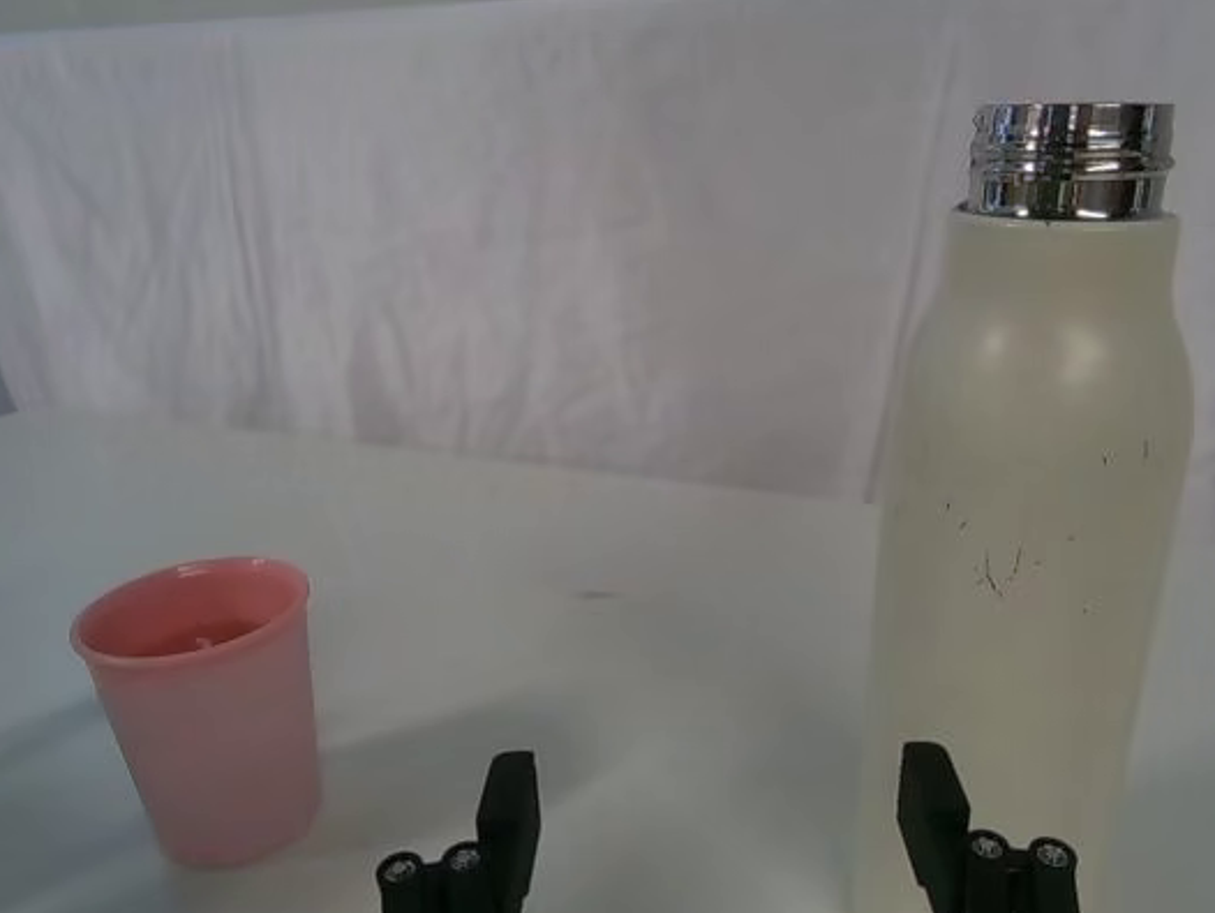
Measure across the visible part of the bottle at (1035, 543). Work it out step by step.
Physical size ≈ 6.3 cm
Edges: (880, 517), (1165, 565)
Size in the image = √((1165 - 880)² + (565 - 517)²) = 289 px
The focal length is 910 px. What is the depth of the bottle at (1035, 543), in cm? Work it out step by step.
Distance = focal length × physical size / size in the image = 910 × 6.3 / 289 = 19.8 cm
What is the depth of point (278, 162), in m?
0.708
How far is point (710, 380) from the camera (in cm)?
64.3
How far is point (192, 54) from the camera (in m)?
0.702
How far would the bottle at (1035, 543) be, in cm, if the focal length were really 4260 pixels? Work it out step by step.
Distance = focal length × physical size / size in the image = 4260 × 6.3 / 289 = 92.9 cm
